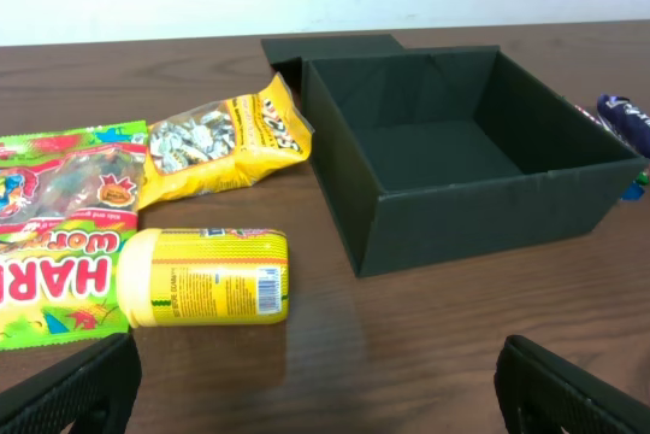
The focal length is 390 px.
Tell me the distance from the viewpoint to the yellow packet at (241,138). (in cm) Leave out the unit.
32.3

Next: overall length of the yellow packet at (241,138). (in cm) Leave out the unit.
13.7

